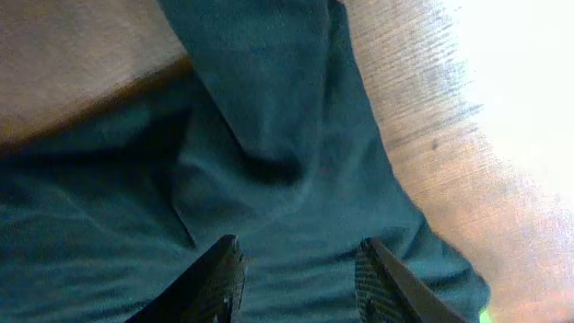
How far back from the lens is the dark fabric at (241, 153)? Use metres. Number only.
Answer:
0.153
Is the dark fabric on the gripper's right or left side?
Answer:
left
